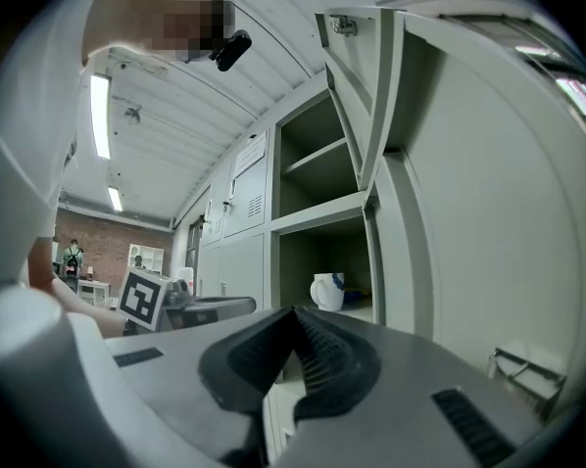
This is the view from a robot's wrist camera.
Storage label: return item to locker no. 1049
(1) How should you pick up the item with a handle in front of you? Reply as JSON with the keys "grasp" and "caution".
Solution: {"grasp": "close the jaws gently on the handle or rim", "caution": "keep it upright and avoid knocking it against the cabinet sides"}
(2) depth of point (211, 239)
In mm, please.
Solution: 669
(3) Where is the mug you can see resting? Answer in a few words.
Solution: On a shelf inside the open cabinet
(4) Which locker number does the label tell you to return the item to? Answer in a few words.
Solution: Locker no. 1049
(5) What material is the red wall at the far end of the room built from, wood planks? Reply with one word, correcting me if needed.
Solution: Brick
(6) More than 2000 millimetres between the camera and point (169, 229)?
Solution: yep
